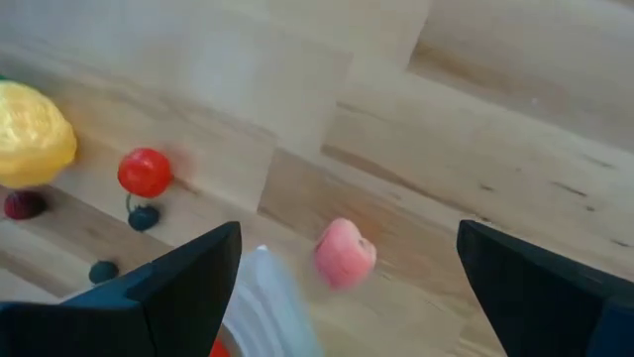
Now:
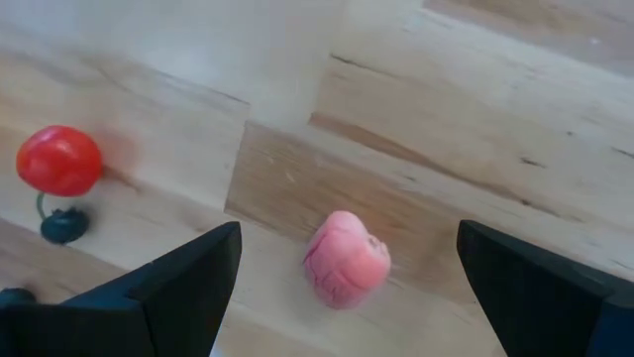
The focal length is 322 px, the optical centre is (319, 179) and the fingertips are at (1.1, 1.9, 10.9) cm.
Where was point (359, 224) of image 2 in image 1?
[354, 228]
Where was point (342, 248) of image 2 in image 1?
[338, 245]
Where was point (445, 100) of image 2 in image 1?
[423, 139]
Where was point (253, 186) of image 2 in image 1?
[279, 196]
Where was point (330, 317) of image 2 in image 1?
[330, 297]
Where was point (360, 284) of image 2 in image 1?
[350, 273]
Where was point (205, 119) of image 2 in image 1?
[245, 145]
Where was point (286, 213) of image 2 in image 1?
[302, 217]
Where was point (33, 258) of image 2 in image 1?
[120, 240]
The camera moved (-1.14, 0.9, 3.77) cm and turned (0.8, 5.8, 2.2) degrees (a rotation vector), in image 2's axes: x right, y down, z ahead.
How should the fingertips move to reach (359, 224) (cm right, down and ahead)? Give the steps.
Same point in image 1: (354, 228)
Lens distortion: small
With the camera's turn undone = (354, 228) rotated by (-0.8, -5.8, -2.2) degrees = (323, 232)
Disparity in x = 323 - 359 = -36 px
Pixels from centre = 323 - 319 = 4 px
Depth = (focal length × move right - pixels from centre × move ahead) / disparity = (322 × (-1.14) - 4 × 3.77) / (-36) = (-367.08 - 15.08) / (-36) = -382.16 / (-36) = 10.6 cm
Right of the camera = (x - centre x) × depth / focal length = (359 - 319) × 10.6 / 322 = 1.3 cm
Down from the camera = (y - centre y) × depth / focal length = (224 - 179) × 10.6 / 322 = 1.5 cm
From the fingertips = (right, down, depth) - fingertips = (1.3, 1.5, 10.6) - (1.1, 1.9, 10.9) = (0.2, -0.4, -0.3) cm
Would closing now pinch that exact spot? yes
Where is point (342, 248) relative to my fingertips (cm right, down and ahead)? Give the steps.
Same point in image 1: (338, 245)
Lens distortion: small
With the camera's turn undone = (338, 245) rotated by (-0.8, -5.8, -2.2) degrees = (308, 249)
Disparity in x = 308 - 342 = -34 px
Pixels from centre = 308 - 319 = -11 px
Depth = (focal length × move right - pixels from centre × move ahead) / disparity = (322 × (-1.14) - (-11) × 3.77) / (-34) = (-367.08 - (-41.47)) / (-34) = -325.61 / (-34) = 9.6 cm
Right of the camera = (x - centre x) × depth / focal length = (342 - 319) × 9.6 / 322 = 0.7 cm
Down from the camera = (y - centre y) × depth / focal length = (248 - 179) × 9.6 / 322 = 2.1 cm
From the fingertips = (right, down, depth) - fingertips = (0.7, 2.1, 9.6) - (1.1, 1.9, 10.9) = (-0.4, 0.2, -1.3) cm
Would closing now pinch that exact spot? yes
